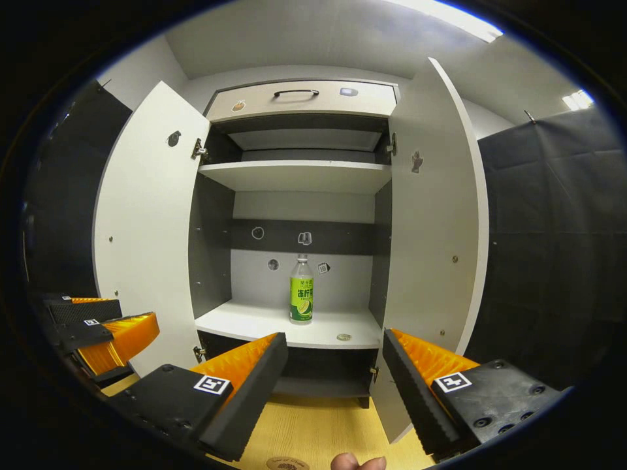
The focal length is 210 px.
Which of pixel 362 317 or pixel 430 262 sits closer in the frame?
pixel 430 262

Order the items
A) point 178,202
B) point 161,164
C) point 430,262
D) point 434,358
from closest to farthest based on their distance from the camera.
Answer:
point 434,358
point 430,262
point 161,164
point 178,202

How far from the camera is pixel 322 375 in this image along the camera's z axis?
545 millimetres

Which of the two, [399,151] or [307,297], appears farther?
[307,297]

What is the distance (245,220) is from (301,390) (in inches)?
26.94

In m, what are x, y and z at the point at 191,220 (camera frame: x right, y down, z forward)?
(-0.309, -0.042, 0.466)

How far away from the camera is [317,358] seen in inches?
25.41

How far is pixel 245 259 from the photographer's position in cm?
74.3

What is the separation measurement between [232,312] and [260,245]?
286mm

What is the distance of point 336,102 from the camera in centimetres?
42.6

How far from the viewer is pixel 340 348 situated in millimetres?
427

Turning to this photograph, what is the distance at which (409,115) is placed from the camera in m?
0.30

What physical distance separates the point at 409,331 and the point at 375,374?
25.6 centimetres

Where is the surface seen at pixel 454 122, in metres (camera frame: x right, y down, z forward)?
(0.161, -0.154, 0.171)

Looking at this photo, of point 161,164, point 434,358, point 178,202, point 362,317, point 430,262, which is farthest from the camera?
point 362,317

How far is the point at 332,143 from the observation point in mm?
644

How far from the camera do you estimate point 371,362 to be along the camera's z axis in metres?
0.46

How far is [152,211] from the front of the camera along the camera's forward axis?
30.9 cm

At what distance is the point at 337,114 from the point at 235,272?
0.68 metres

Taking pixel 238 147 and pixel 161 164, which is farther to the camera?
pixel 238 147

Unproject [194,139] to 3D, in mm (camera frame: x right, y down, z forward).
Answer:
(-292, -261, 399)

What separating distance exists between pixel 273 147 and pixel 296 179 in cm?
24.2

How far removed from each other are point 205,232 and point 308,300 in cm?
36.6
